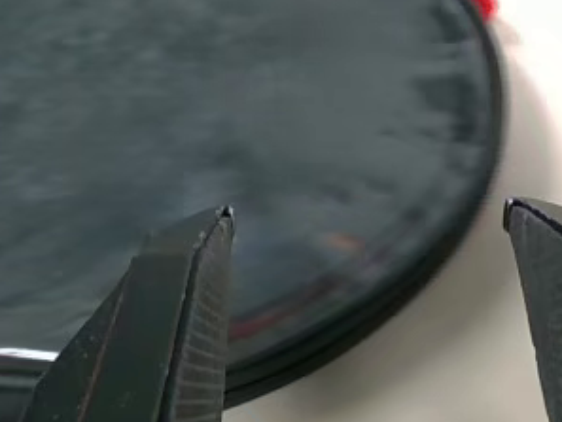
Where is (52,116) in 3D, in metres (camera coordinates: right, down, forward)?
(-0.052, -0.022, 0.171)

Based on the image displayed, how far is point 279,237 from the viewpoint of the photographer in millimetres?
149

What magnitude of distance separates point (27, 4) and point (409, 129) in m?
0.10

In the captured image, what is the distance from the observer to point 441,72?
0.17 metres

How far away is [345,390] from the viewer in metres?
0.15

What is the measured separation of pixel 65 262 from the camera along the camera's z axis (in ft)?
0.49

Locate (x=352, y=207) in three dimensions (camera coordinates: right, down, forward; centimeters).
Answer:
(1.5, -0.1, 15.3)

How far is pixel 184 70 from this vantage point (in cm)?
17.7

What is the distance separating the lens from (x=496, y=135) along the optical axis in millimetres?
165

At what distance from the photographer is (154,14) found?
18.7cm

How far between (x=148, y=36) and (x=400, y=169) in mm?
72

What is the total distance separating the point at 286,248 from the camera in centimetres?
14.8

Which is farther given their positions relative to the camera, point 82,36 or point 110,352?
point 82,36

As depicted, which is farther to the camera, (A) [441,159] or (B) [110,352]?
(A) [441,159]

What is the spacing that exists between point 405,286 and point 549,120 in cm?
6.8

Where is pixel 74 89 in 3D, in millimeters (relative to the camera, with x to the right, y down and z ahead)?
(-48, -29, 175)

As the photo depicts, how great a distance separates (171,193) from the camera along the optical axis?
0.518ft

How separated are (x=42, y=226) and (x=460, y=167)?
88 millimetres

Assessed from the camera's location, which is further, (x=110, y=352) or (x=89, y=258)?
(x=89, y=258)

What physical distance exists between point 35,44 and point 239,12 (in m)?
0.05

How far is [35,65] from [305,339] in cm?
9.6
